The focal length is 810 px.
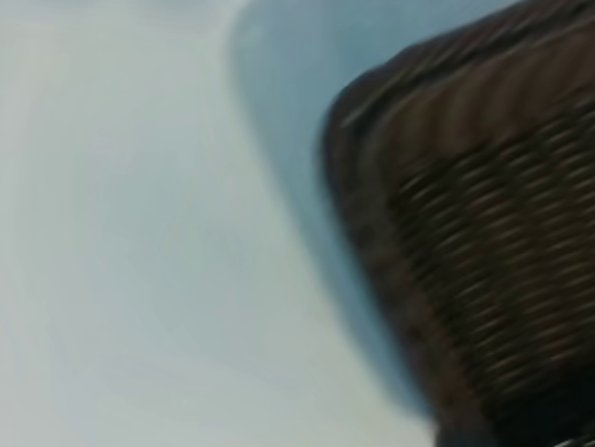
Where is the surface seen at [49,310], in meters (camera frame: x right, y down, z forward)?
(-0.102, 0.036, 0.340)

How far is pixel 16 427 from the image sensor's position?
341 millimetres

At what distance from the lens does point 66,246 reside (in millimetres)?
340

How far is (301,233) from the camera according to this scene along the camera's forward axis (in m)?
0.35

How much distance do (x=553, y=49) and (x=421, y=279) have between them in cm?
11.4

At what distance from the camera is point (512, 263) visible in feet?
1.16

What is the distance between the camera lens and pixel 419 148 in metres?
0.35

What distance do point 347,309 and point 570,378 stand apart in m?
0.10

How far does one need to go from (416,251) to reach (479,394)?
6.9 centimetres

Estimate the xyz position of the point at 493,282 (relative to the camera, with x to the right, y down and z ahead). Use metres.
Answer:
(0.085, 0.026, 0.354)

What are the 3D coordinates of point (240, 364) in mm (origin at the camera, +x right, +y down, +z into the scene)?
(-25, 60, 352)

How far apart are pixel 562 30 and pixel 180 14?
0.16 m

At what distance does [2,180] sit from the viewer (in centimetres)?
33.5

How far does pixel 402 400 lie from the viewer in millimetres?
362

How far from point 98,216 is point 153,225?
23mm

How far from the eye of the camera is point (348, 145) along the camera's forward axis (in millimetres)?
344

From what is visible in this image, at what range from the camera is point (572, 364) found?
1.171 ft

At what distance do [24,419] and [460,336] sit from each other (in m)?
0.19
